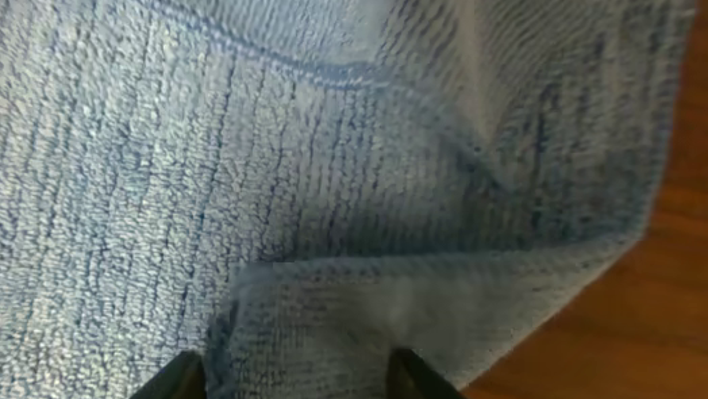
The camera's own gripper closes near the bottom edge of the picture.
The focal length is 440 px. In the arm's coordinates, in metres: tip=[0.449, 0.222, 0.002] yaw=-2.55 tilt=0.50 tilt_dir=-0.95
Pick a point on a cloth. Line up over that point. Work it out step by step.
Cloth: pixel (403, 313)
Spot straight below the gripper: (290, 376)
Offset right in the image ≈ 0.025 m
Offset up in the image ≈ 0.014 m
Image right, in the arm's axes = (cos(yaw), sin(yaw)) = (cos(-2.55), sin(-2.55)) = (-0.830, -0.558)
Image up, in the arm's axes = (-sin(yaw), cos(yaw)) = (0.558, -0.830)
Move = offset right × image right + offset up × image up = 0.025 × (-0.830, -0.558) + 0.014 × (0.558, -0.830) = (-0.013, -0.026) m
Goal = tip + move = (0.449, 0.222) + (-0.013, -0.026) = (0.436, 0.196) m
Length of the move = √((-0.013)² + (-0.026)²) = 0.029 m
Lined up to begin with (within 0.02 m)? 0.029 ≥ 0.02, so no
